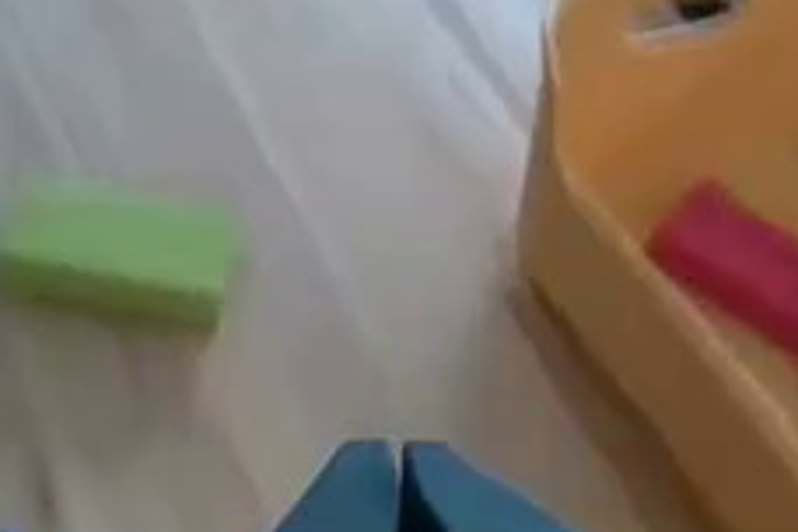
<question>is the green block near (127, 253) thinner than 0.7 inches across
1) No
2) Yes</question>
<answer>1</answer>
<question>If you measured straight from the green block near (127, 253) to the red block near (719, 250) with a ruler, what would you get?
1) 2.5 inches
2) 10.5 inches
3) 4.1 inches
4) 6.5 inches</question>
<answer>4</answer>
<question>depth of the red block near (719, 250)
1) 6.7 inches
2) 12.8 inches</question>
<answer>2</answer>
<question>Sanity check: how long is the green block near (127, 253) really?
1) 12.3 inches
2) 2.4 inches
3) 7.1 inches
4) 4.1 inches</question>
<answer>2</answer>
